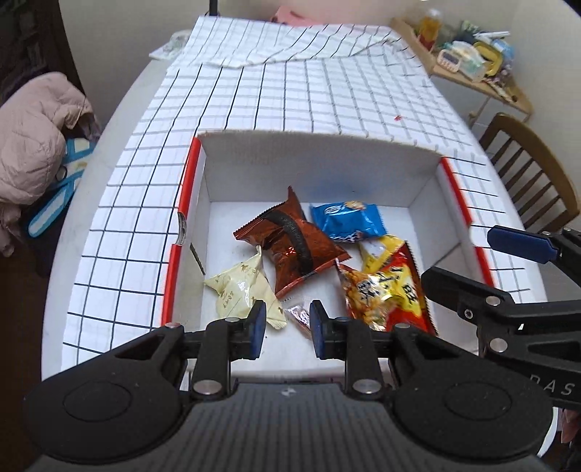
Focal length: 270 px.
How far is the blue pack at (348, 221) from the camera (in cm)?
30.4
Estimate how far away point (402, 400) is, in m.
0.052
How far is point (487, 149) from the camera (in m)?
0.756
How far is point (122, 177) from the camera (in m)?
0.340
